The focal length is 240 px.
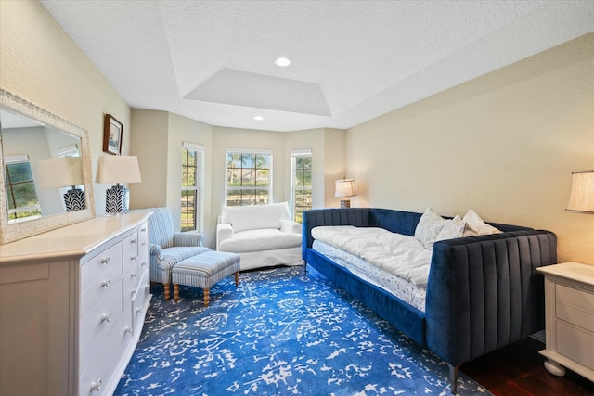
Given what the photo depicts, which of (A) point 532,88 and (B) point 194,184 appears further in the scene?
(B) point 194,184

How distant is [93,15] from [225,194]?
331cm

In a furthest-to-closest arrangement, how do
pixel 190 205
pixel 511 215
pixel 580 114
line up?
pixel 190 205
pixel 511 215
pixel 580 114

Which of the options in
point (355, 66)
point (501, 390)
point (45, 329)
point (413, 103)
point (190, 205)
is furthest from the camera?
point (190, 205)

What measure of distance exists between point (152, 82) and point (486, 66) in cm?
337

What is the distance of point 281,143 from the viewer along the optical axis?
16.5 feet

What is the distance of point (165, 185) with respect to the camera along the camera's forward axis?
366cm

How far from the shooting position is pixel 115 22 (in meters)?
1.71

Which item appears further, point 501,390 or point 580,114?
point 580,114

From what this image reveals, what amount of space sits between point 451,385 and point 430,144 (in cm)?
253

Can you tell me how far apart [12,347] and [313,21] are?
2651 millimetres

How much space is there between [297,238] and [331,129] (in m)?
2.25

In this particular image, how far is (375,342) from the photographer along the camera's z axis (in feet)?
6.40

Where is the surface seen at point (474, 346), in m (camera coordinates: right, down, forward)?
(1.07, 0.89, 1.46)

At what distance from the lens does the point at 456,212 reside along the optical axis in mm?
2742

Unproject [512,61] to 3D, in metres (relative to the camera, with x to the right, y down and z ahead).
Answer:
(1.95, -1.23, 2.20)

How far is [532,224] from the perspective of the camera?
210 centimetres

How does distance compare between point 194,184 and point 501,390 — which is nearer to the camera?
point 501,390

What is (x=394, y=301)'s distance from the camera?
6.03 feet

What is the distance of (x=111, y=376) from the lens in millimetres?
1376

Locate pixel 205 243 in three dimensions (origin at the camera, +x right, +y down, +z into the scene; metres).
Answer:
(-1.68, 0.83, 4.45)

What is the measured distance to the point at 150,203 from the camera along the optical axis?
3582 millimetres

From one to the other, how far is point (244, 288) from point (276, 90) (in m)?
2.66
